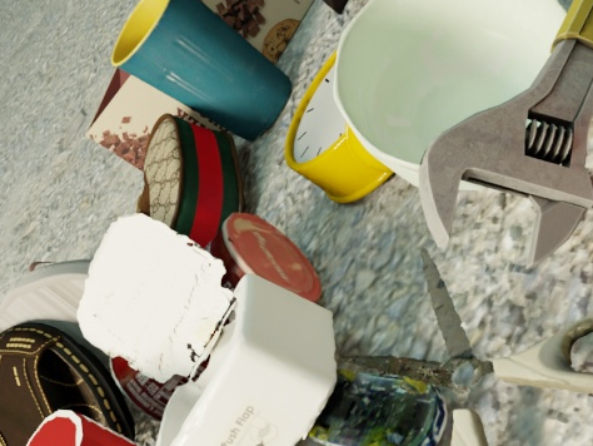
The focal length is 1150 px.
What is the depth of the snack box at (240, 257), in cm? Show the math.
Edge pixels: (113, 376), (296, 244)
True span ≈ 13.5 cm
Span in the image = √((296 − 113)² + (376 − 244)²) = 226 px
Depth = focal length × true span / span in the image = 1150 × 13.5 / 226 = 68.7 cm
